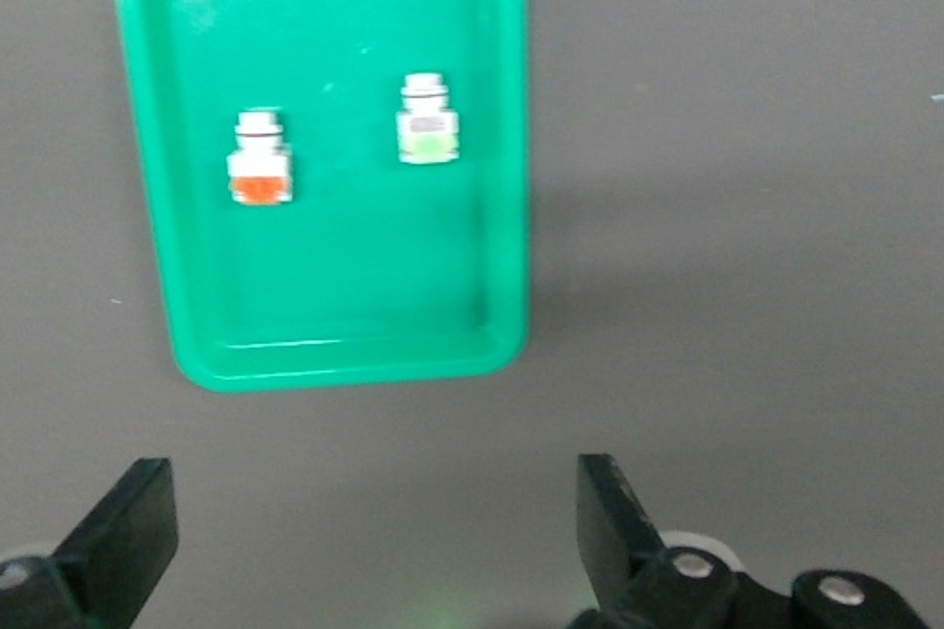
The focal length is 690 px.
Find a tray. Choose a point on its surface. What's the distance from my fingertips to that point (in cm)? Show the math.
Where the fingertips would meet: pixel (379, 502), depth ≈ 16.4 cm
Tray: pixel (330, 350), depth ≈ 54.1 cm
Ahead = object depth − fingertip depth = 54.1 − 16.4 = 37.7 cm
Right of the fingertips ≈ -6.2 cm
Down from the fingertips ≈ 2.3 cm
Total distance = √(ahead² + right² + down²) = √(37.7² + (-6.2)² + 2.3²) = 38.3 cm
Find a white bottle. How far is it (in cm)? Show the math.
Position in the image: (430, 130)
Edges: (428, 73), (428, 163)
Size in pixels = 163 − 73 = 90 px
Physical size ≈ 6.1 cm
Depth = focal length × physical size ÷ size in pixels = 690 × 6.1 ÷ 90 = 46.8 cm
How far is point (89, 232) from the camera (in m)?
0.511
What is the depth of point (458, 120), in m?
0.503
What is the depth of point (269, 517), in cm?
59.2
